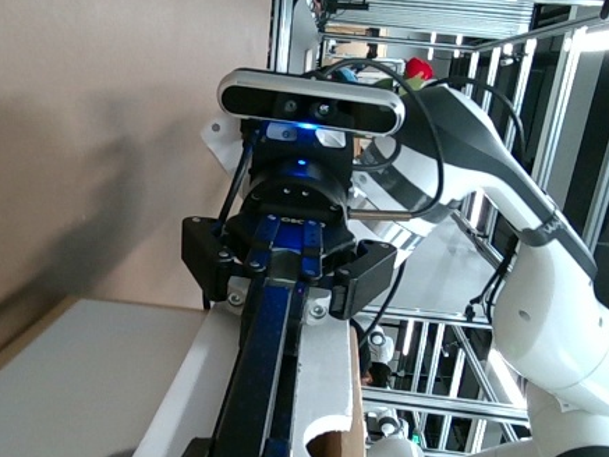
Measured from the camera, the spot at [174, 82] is 603mm away.
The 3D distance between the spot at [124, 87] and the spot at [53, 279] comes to 184mm.
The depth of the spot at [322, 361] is 239mm.
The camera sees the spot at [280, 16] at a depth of 1739mm.
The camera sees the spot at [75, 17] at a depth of 363mm.
